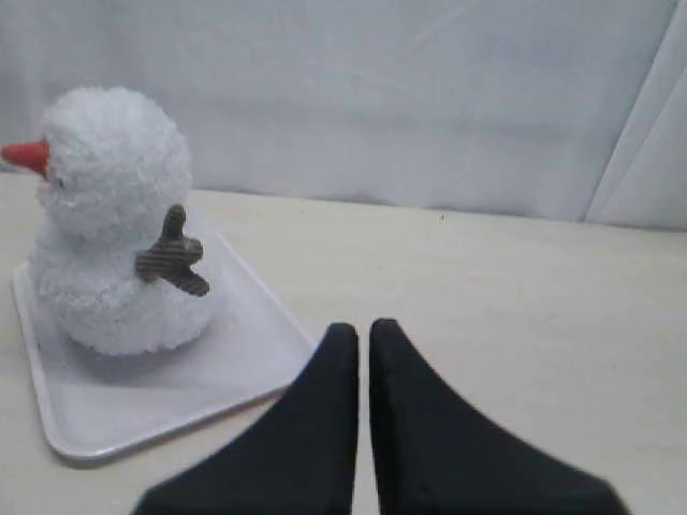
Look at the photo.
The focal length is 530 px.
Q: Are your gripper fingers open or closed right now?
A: Almost closed, with a narrow gap
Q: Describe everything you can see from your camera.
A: A fluffy white snowman with a red-orange nose and a brown arm sits on a pale tray at the left of a light-coloured table. The rest of the table is mostly bare, with a pale curtain-like backdrop behind it. Two dark gripper fingers reach in from the bottom of the view.
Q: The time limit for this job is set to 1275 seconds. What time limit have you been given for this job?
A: The time limit is 1275 seconds.
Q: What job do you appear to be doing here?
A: Probably moving a plush snowman onto or off a tray
Q: Distance of the snowman seen at [113, 220] relative to the point at [63, 55]?
A: 0.431 m
